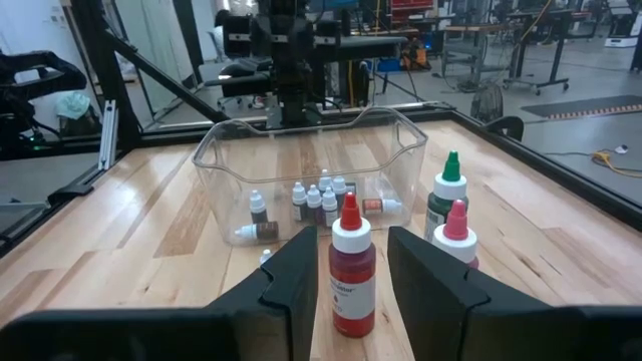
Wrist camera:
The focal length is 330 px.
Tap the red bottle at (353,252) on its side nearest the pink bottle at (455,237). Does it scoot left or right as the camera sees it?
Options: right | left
left
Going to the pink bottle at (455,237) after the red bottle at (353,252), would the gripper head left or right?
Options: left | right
right
